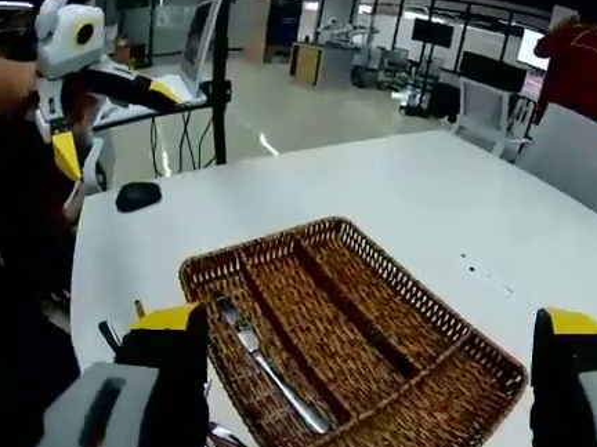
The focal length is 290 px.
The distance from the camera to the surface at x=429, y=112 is 3.990 m.
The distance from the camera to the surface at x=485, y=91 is 1.573 m.
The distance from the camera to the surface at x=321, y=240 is 0.448 m.
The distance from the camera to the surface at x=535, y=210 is 0.552 m.
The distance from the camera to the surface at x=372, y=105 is 4.218 m.
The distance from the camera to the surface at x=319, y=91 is 4.613 m.
